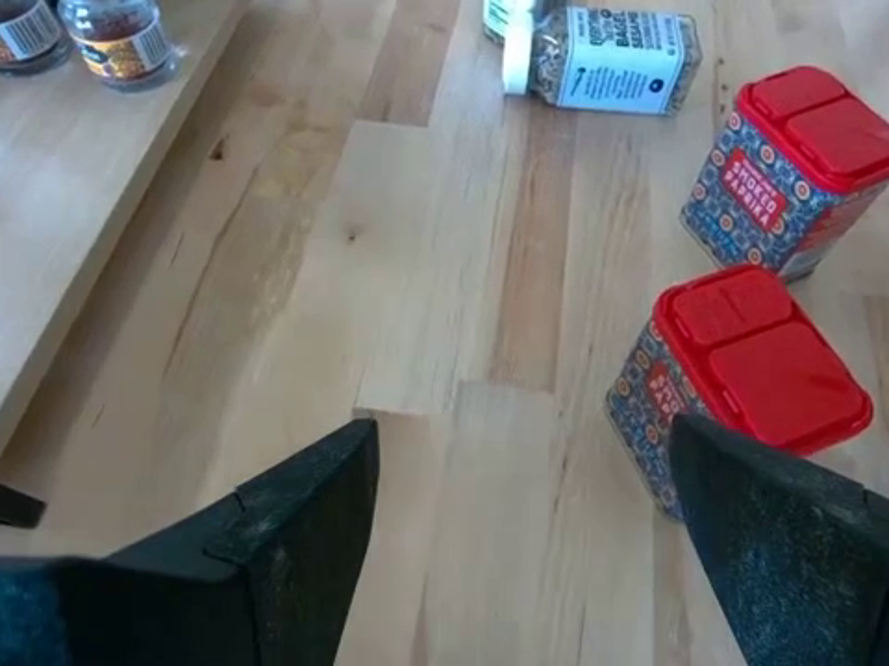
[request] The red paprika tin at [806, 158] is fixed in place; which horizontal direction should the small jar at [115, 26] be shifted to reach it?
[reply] right
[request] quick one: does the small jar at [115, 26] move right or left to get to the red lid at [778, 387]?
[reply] right
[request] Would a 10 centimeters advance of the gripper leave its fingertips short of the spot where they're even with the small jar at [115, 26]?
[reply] yes
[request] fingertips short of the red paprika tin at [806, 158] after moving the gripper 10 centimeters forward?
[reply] yes
